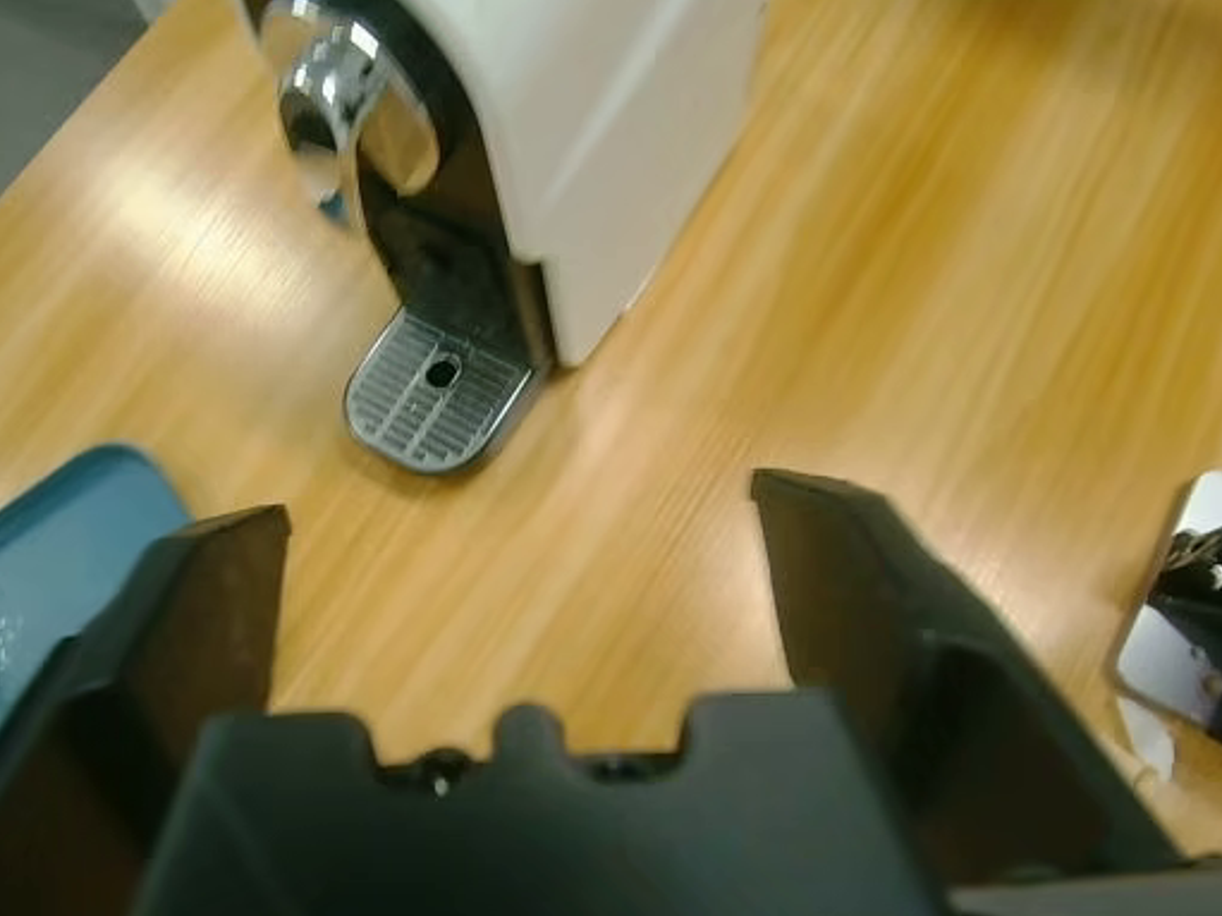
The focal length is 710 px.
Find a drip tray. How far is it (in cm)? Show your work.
Pixel: (431, 400)
Opposite edges: (401, 465), (465, 339)
Apparent size = sqrt((465 - 401)^2 + (465 - 339)^2) = 141 px
True size ≈ 7.4 cm
Distance from the camera = focal length * true size / apparent size = 710 * 7.4 / 141 = 37.3 cm
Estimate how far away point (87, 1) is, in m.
1.71
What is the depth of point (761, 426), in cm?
35.4
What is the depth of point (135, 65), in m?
0.49
